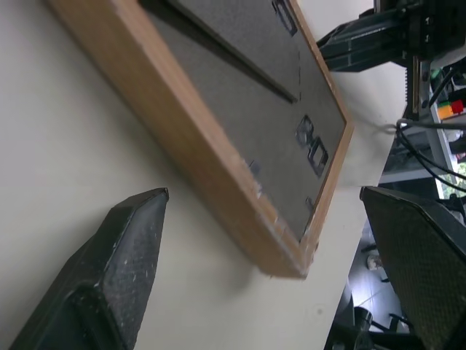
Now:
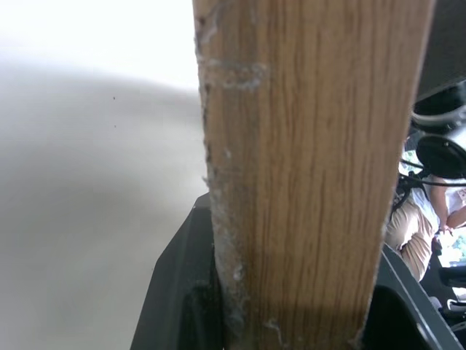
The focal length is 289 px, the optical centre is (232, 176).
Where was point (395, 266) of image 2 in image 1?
on the gripper
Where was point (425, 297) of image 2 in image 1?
on the gripper
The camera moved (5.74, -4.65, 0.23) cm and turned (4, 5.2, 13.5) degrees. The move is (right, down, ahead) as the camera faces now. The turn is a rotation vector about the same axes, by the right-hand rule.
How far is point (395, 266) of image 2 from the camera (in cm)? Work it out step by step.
Same point in image 1: it moves with the camera, so can't triangulate
Estimated depth ≈ 6.8 cm
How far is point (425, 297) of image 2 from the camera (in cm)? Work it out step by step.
Same point in image 1: it moves with the camera, so can't triangulate
Estimated depth ≈ 6.2 cm
